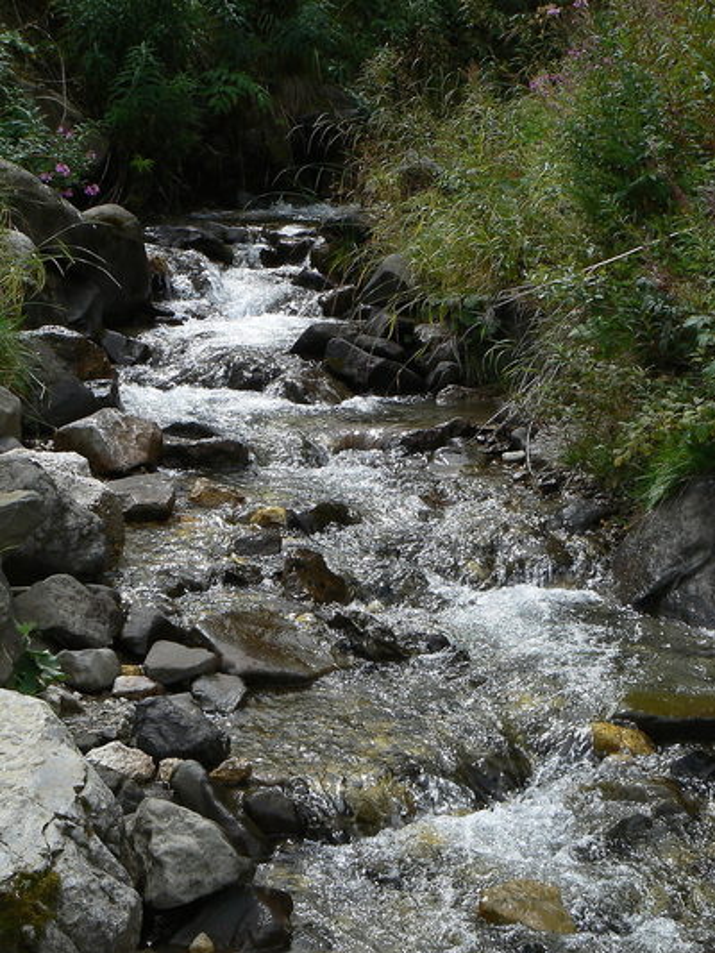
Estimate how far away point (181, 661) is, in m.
6.880
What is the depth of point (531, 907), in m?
4.702
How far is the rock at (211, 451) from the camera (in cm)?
860.0
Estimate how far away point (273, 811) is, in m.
5.040
